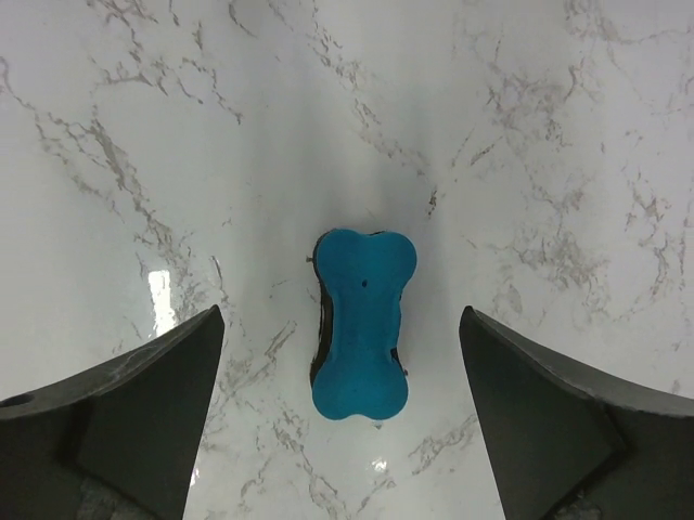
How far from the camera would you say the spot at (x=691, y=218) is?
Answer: 189 mm
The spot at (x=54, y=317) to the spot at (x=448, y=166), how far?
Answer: 171 mm
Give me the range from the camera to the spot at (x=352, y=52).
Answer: 168 mm
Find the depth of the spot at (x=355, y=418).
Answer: 183 mm
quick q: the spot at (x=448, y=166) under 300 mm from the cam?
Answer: Yep
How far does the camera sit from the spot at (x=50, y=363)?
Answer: 170 mm
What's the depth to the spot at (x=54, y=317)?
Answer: 168 mm
